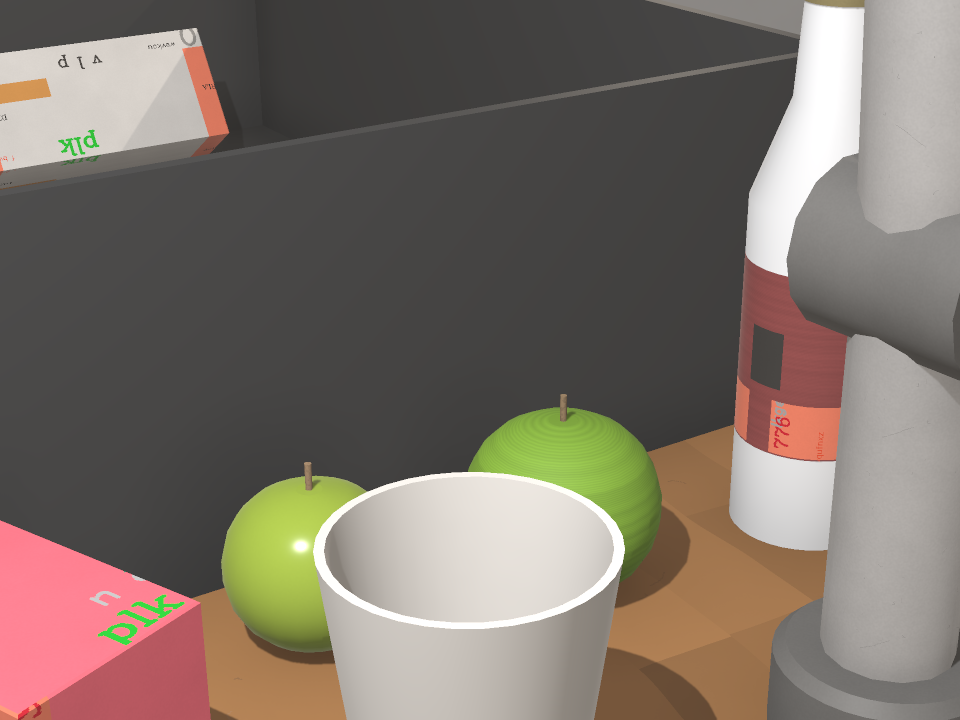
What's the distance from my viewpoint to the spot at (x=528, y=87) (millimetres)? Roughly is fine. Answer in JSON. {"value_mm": 922}
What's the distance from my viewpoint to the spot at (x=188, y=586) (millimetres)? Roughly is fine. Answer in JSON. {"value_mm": 615}
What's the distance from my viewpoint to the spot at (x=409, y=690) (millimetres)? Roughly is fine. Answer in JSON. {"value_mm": 427}
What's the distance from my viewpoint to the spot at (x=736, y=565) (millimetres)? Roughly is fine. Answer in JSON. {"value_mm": 638}
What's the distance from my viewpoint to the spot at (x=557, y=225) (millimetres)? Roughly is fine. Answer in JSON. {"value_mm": 656}
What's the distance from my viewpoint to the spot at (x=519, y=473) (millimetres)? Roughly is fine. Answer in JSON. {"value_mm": 583}
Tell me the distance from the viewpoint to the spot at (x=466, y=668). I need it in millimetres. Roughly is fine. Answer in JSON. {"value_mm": 419}
